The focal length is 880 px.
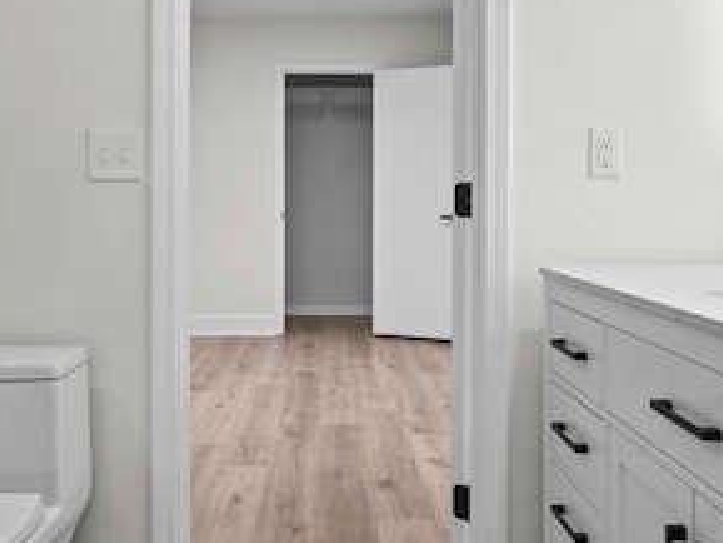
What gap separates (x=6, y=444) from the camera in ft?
6.08

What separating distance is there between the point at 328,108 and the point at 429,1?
1913mm

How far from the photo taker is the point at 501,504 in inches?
83.9

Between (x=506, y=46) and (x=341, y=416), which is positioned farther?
(x=341, y=416)

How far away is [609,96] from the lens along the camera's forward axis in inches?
81.3

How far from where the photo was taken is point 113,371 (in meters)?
2.07

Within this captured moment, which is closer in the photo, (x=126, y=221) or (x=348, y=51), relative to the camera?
(x=126, y=221)

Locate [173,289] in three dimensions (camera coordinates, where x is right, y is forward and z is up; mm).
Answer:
(-441, 2069, -38)

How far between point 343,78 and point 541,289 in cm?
544

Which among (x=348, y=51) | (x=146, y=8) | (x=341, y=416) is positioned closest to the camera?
(x=146, y=8)

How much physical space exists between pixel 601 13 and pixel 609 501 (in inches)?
43.4

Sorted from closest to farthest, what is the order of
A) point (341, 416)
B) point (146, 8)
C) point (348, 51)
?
point (146, 8) → point (341, 416) → point (348, 51)

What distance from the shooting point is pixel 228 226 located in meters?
6.37

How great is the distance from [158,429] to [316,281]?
218 inches

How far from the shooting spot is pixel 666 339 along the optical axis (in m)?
1.37

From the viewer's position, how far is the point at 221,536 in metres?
2.70

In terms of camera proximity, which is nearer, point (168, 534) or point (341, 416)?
point (168, 534)

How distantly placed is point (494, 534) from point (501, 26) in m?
1.18

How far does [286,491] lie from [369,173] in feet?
15.4

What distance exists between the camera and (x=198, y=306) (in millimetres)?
6427

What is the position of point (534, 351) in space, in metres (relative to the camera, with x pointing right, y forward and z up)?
(0.40, 2.11, -0.18)

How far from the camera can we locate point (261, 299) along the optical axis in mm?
6462

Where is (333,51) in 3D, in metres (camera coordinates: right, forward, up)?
(-0.20, 6.21, 1.59)
